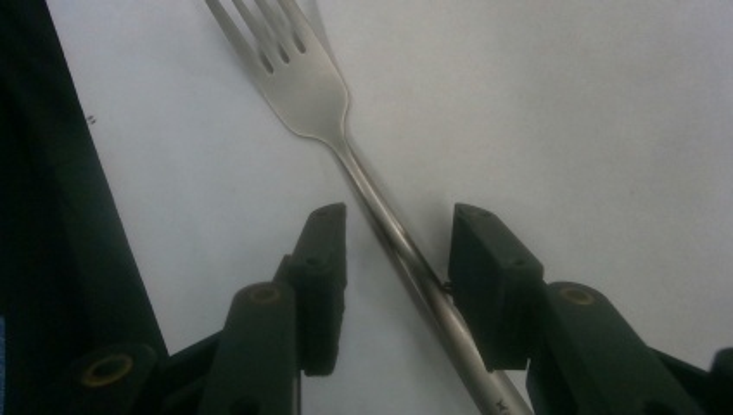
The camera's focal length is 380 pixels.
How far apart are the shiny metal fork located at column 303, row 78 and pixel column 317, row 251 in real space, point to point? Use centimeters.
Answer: about 6.5 centimeters
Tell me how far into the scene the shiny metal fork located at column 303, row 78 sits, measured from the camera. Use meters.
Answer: about 0.118 meters
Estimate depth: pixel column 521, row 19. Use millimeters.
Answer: about 116 millimeters
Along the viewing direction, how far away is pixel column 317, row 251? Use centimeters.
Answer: about 7.6 centimeters
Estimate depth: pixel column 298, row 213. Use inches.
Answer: about 4.7 inches
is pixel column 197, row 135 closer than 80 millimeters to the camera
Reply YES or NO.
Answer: NO
